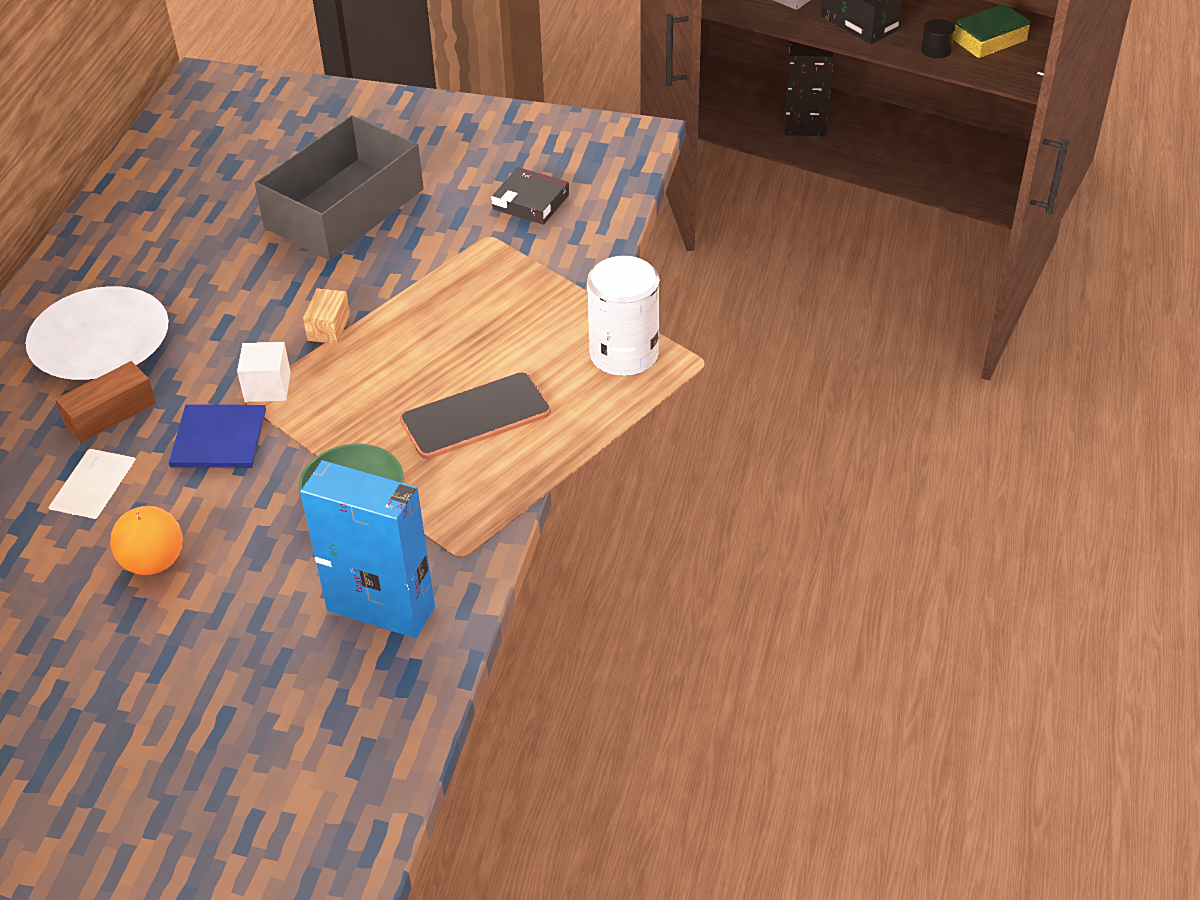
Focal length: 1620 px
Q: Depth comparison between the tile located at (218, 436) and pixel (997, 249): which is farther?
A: pixel (997, 249)
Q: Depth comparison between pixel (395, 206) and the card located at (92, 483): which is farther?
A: pixel (395, 206)
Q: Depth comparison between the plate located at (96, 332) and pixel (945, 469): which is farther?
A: pixel (945, 469)
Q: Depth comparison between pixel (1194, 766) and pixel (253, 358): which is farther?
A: pixel (1194, 766)
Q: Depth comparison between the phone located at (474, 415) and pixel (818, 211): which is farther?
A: pixel (818, 211)
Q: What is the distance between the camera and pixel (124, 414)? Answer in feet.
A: approx. 5.6 feet
